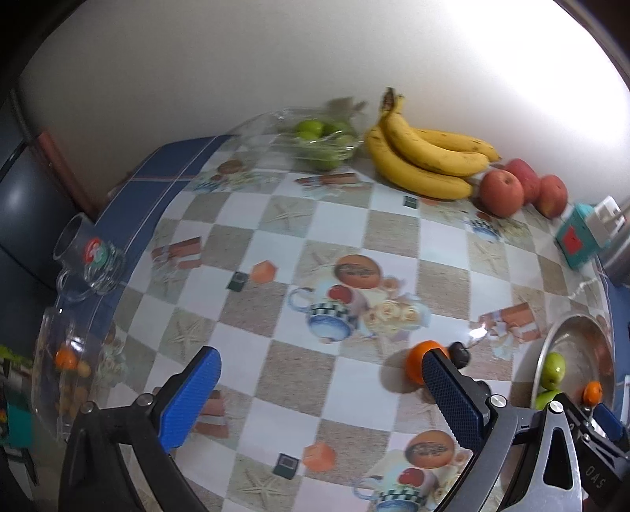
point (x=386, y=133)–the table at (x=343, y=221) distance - 0.149 m
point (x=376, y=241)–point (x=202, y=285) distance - 0.214 m
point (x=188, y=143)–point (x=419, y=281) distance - 0.581 m
